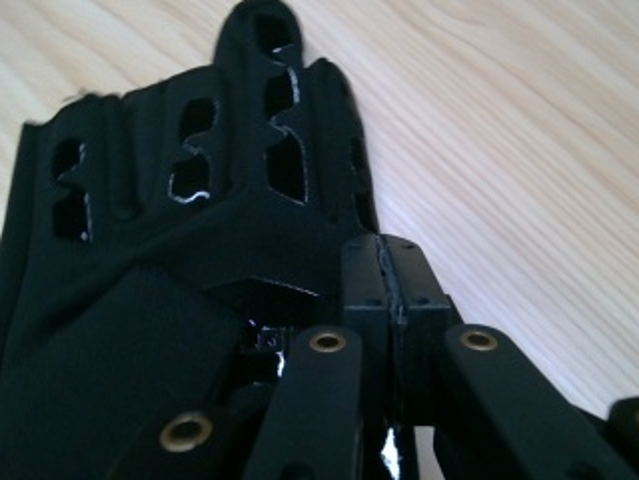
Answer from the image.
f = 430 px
> Find which of the surface at (376, 357) and the surface at (16, 193) lies farther from the camera.
surface at (16, 193)
> Report the depth value at the surface at (360, 119). [cm] A rough figure will do. Just the number.
14
> What's the straight distance from the surface at (16, 193) over to the surface at (360, 119) in cm? A rough figure will do. Just the number.
11
> How far does the camera sit from the surface at (562, 95) in cm? A rough figure will do. Just the number.
15
> At what distance from the camera does the surface at (564, 127) appear in cm? A rough figure will do. Just the number.
14
